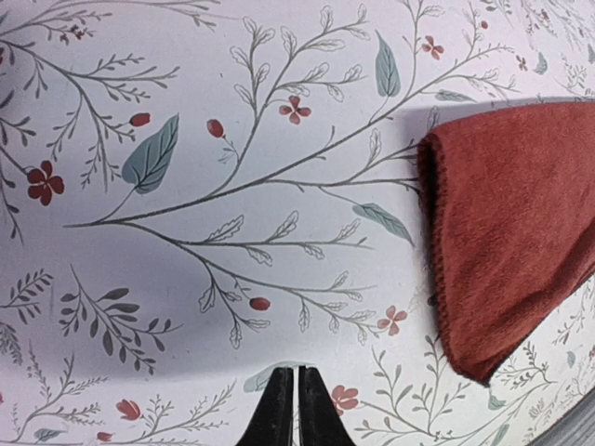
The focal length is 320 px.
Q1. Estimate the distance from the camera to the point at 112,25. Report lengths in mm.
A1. 105 mm

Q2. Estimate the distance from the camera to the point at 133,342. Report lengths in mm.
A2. 112 mm

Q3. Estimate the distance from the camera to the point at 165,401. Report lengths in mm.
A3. 115 mm

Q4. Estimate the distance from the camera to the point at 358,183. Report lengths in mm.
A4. 132 mm

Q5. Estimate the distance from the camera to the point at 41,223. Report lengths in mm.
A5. 102 mm

